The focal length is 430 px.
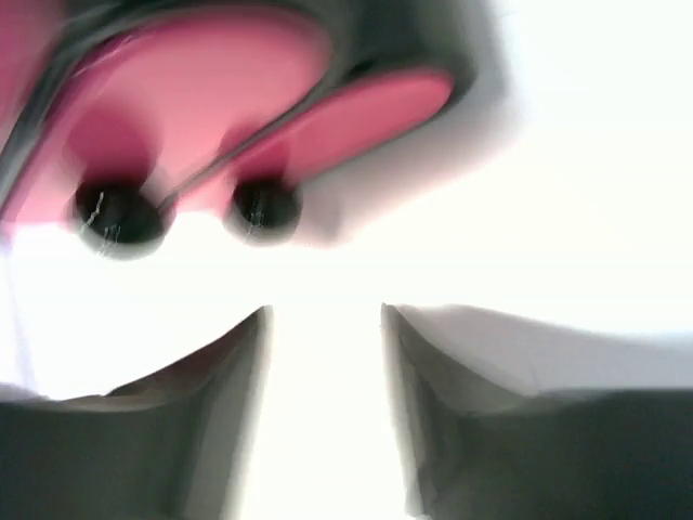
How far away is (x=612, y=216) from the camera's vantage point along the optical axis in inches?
5.05

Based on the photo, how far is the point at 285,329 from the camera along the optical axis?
24.1cm

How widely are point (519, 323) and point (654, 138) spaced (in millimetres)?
70

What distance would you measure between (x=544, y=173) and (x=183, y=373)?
12.4 cm

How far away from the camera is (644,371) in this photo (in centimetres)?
12.8

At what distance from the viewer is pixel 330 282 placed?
21.2 cm

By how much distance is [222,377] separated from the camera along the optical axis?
0.125 metres

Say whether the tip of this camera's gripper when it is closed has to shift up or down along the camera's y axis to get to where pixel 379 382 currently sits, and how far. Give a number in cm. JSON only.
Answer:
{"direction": "down", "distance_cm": 3.8}

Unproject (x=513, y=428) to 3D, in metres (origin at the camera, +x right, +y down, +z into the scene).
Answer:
(0.026, 0.025, 0.065)

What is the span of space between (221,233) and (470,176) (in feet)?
0.557

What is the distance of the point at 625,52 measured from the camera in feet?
0.396

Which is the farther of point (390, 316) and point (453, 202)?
point (390, 316)

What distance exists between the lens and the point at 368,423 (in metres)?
0.208

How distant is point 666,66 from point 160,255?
12.66 inches

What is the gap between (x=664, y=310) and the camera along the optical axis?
12.3 cm

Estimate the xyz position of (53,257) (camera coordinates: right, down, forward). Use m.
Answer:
(-0.370, -0.012, 0.530)

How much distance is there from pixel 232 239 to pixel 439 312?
14.5 cm

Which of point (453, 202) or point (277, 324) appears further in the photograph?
point (277, 324)

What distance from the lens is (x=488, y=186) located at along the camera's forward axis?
0.500 ft

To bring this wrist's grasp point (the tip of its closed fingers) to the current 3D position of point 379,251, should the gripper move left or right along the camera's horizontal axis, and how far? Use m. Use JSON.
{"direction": "right", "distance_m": 0.021}

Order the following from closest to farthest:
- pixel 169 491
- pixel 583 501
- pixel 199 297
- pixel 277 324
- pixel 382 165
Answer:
1. pixel 583 501
2. pixel 169 491
3. pixel 382 165
4. pixel 277 324
5. pixel 199 297

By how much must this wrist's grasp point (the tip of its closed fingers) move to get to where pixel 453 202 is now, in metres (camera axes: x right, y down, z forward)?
(0.047, -0.041, 0.013)

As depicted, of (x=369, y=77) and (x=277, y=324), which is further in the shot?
(x=277, y=324)

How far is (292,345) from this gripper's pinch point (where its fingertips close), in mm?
97

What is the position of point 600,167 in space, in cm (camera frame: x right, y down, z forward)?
(7.8, -3.0, 12.9)

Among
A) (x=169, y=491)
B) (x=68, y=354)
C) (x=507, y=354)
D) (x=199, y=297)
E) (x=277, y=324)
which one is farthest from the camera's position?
(x=68, y=354)

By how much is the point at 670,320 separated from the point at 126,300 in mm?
404
